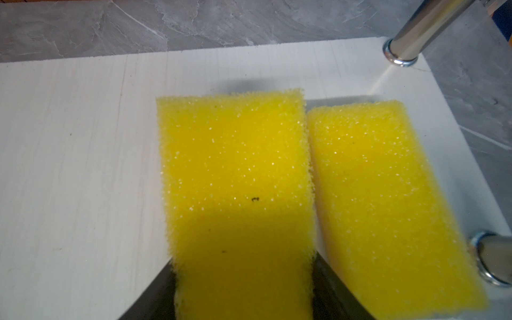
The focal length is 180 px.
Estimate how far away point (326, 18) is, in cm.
27.2
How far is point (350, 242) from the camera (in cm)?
9.6
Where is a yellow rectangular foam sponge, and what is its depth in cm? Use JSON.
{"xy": [399, 256], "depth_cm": 9.4}
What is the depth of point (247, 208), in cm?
7.8
